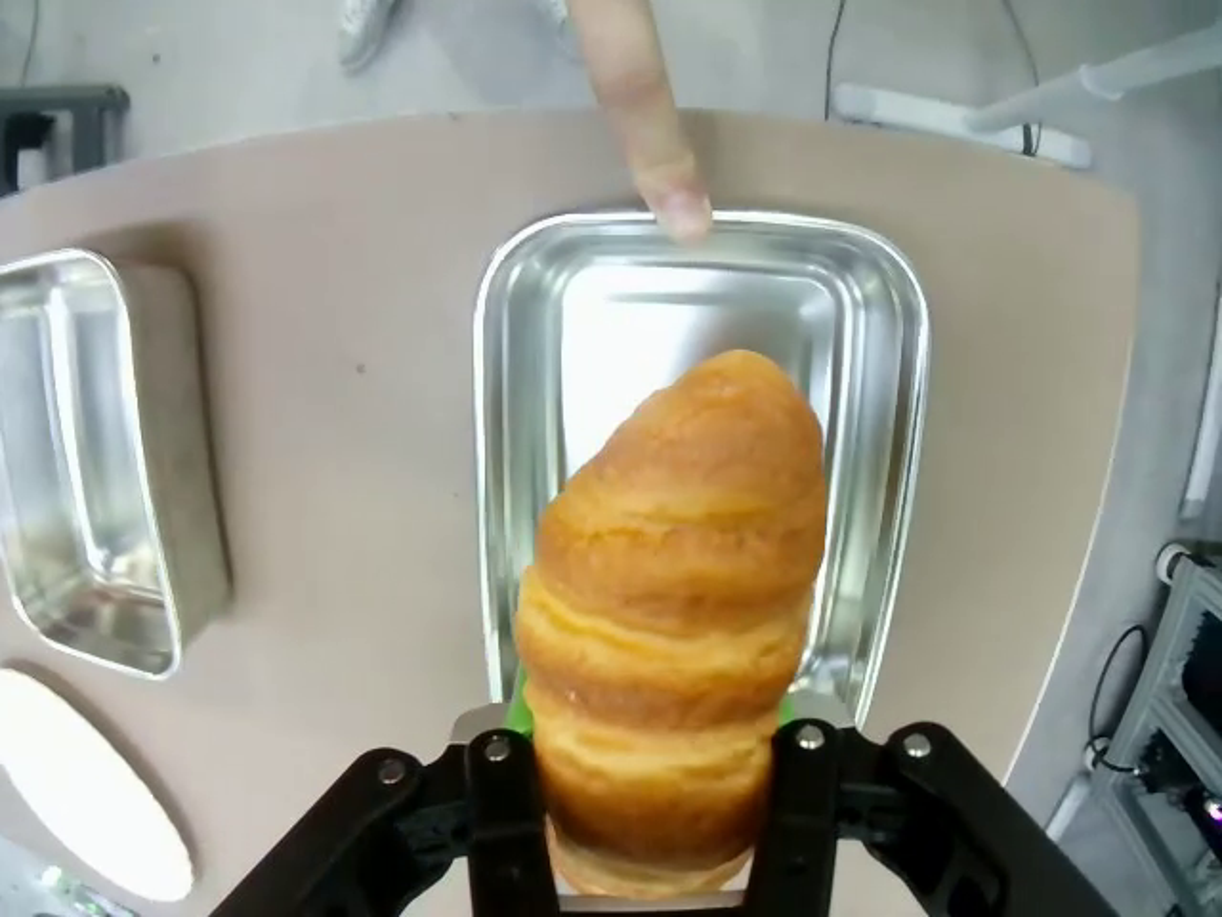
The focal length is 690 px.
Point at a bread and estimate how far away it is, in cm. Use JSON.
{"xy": [663, 602], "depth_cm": 9.4}
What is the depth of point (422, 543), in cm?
27.2
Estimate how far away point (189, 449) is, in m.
0.247
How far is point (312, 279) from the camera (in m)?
0.244
